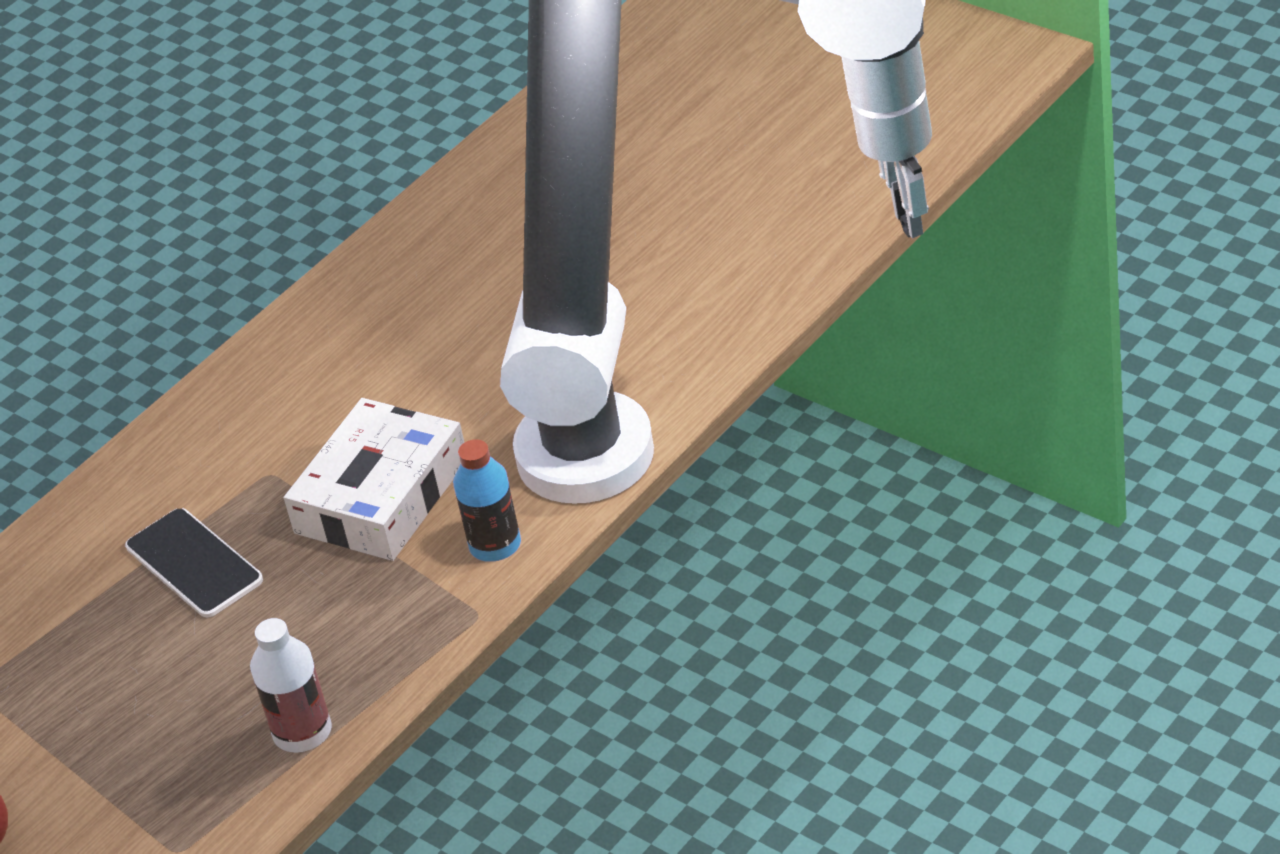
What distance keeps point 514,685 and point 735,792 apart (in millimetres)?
364

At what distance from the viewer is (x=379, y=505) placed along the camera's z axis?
3.077 m

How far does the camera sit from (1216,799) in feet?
12.289

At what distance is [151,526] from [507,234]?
564 mm

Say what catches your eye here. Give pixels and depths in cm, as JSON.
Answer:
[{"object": "box", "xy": [375, 479], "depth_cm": 310.6}, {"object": "phone", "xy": [194, 562], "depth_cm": 311.8}]

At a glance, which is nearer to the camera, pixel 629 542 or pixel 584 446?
pixel 584 446

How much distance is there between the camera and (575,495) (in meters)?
3.106

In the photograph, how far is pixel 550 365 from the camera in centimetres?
300.3

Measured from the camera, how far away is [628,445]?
10.240 feet

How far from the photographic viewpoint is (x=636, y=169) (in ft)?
11.536

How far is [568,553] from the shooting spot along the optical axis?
306.7 cm

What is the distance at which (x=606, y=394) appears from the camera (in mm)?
3019

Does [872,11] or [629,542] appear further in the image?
[629,542]

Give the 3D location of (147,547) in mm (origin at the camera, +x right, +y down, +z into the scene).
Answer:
(-509, 125, 3144)

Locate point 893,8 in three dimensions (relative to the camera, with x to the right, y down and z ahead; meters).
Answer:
(0.219, -0.362, 2.634)

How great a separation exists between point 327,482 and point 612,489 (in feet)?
0.957

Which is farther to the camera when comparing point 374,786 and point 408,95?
point 408,95

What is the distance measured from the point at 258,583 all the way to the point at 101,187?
6.685 feet
